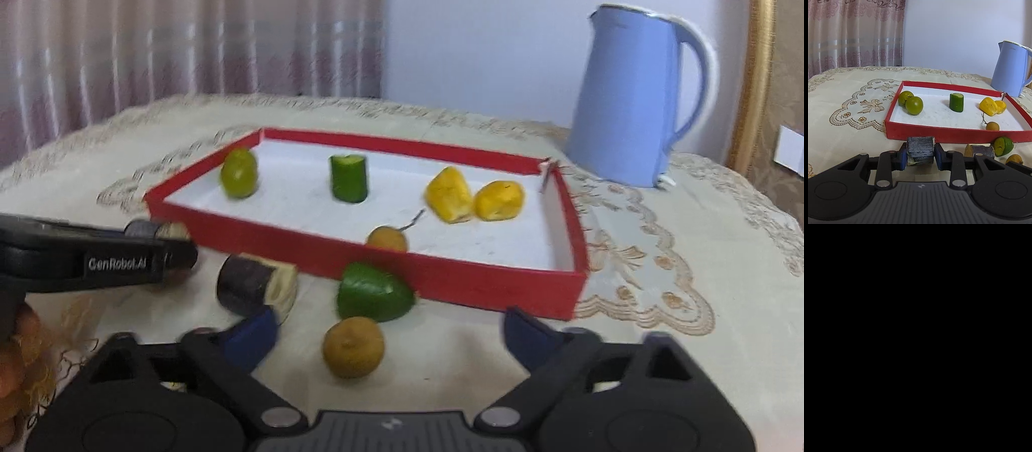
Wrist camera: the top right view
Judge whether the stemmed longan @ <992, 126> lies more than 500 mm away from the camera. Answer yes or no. no
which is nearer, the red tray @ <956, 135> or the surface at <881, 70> the red tray @ <956, 135>
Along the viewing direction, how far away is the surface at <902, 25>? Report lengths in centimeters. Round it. 111 cm
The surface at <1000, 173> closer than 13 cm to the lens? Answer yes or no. yes
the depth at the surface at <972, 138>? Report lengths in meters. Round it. 0.19 m
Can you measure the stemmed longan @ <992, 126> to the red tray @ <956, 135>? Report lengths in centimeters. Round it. 8 cm
